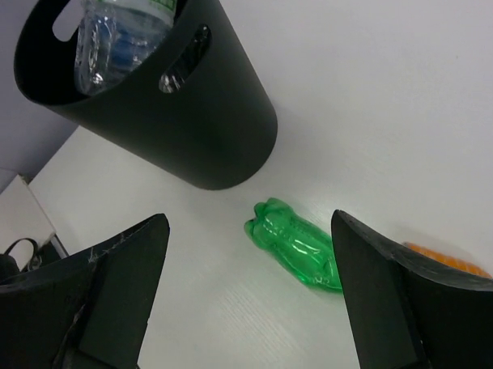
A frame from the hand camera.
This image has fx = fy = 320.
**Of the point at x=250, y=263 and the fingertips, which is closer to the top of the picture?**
The fingertips

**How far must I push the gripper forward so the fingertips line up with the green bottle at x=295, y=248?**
Approximately 8.1 centimeters

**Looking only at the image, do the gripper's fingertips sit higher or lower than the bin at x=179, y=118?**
Lower

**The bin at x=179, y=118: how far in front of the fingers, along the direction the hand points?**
Approximately 14.3 centimeters

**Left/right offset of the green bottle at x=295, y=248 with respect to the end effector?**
Right: 4.4 centimeters

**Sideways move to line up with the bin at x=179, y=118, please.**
Left: 6.7 centimeters

